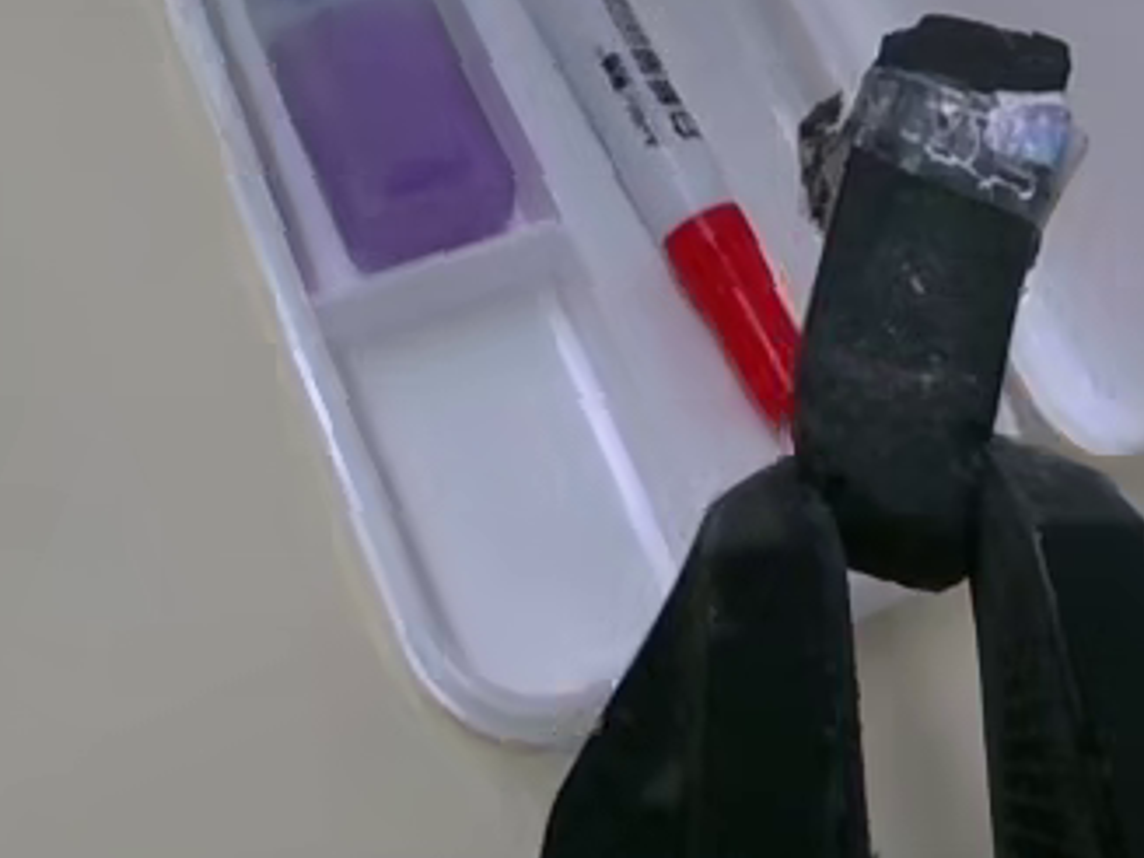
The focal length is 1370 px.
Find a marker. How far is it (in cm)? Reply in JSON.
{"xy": [589, 26], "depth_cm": 23.5}
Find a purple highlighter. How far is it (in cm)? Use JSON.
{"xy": [397, 131], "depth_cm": 20.3}
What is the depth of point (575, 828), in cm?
6.8
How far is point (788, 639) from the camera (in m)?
0.07
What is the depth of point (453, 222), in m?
0.21
